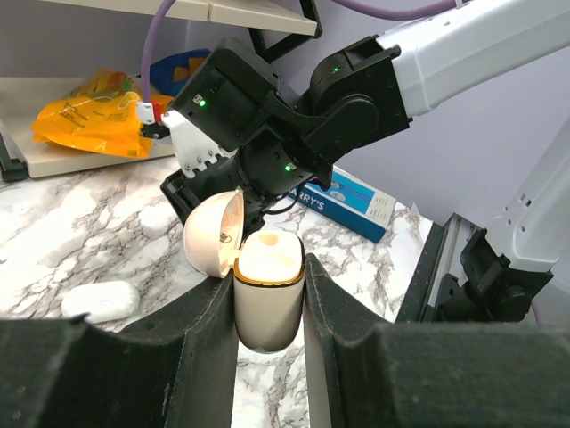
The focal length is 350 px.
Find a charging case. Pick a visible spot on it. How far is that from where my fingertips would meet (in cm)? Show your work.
Where the fingertips would meet: at (272, 262), depth ≈ 14.9 cm
Charging case: at (268, 263), depth ≈ 11.0 cm
Forward = object depth - fingertip depth = 11.0 - 14.9 = -3.9 cm
Right of the fingertips ≈ 0.0 cm
Down from the fingertips ≈ -0.5 cm
Straight-line distance = √(forward² + right² + down²) = √((-3.9)² + 0.0² + (-0.5)²) = 3.9 cm
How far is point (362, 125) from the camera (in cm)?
26.2
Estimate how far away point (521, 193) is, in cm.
35.5
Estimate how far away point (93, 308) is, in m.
0.320
